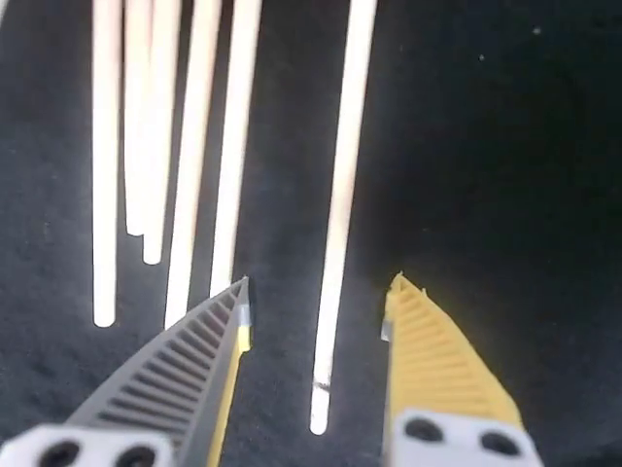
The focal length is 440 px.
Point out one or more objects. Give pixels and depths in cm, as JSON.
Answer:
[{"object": "single chopstick", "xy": [341, 196], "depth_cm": 12.8}]

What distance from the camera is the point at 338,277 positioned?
0.138 metres

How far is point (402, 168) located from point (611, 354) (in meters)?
0.094

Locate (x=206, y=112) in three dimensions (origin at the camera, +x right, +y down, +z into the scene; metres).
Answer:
(-0.026, -0.031, 0.121)

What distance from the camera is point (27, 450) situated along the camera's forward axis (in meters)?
0.066

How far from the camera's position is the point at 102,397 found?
0.274 feet

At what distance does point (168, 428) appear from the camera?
0.253 feet

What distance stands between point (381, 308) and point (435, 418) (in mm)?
66

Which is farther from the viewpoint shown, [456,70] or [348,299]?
[348,299]

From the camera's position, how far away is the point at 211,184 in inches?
5.06

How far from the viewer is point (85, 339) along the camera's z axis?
0.150 m

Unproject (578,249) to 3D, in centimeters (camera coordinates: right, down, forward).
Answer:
(8.2, 0.7, 13.1)

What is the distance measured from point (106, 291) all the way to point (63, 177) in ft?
0.125

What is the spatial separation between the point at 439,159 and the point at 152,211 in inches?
3.35

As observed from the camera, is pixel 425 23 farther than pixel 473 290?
No

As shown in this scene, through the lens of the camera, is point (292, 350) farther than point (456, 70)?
Yes

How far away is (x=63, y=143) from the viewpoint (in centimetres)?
12.6

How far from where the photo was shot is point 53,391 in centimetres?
15.8
